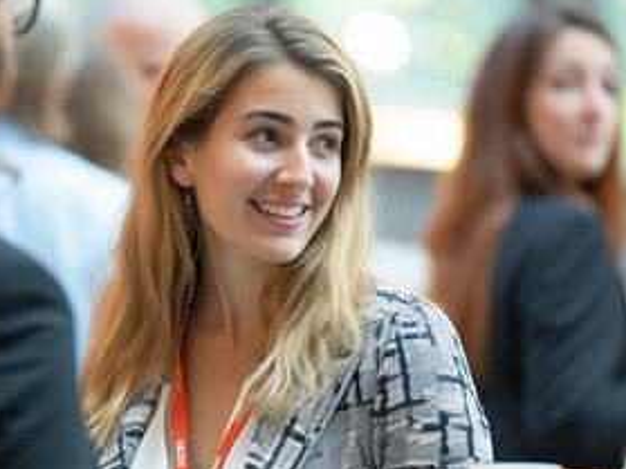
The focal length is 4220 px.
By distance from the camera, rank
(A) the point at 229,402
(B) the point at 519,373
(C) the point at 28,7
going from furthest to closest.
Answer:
1. (B) the point at 519,373
2. (A) the point at 229,402
3. (C) the point at 28,7

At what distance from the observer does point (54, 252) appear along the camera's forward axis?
29.7 feet

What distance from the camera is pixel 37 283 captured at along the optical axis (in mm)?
4007

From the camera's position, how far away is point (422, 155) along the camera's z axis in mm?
17897

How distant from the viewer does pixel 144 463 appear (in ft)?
18.4

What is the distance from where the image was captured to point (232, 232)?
18.8ft

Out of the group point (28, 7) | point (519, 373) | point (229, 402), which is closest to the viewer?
point (28, 7)

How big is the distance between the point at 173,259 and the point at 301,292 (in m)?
0.34

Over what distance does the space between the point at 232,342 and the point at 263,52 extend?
400 mm

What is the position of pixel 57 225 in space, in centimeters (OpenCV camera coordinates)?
(-55, -2, 908)

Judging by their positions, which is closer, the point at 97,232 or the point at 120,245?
the point at 120,245

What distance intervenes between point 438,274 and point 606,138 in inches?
19.1

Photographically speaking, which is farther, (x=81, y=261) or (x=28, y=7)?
(x=81, y=261)

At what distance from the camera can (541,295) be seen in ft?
27.5

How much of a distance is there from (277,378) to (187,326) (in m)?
0.51

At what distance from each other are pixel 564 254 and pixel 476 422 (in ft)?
9.93

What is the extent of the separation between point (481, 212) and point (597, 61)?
0.53 meters

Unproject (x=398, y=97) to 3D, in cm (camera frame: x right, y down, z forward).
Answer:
(36, -58, 1799)

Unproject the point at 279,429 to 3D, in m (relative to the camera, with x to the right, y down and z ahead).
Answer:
(-0.04, 0.25, 5.40)

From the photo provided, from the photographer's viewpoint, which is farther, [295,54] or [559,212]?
[559,212]

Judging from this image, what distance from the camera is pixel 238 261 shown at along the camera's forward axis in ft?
19.1

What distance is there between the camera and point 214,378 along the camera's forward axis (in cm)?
575

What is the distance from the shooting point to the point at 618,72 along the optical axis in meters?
9.49
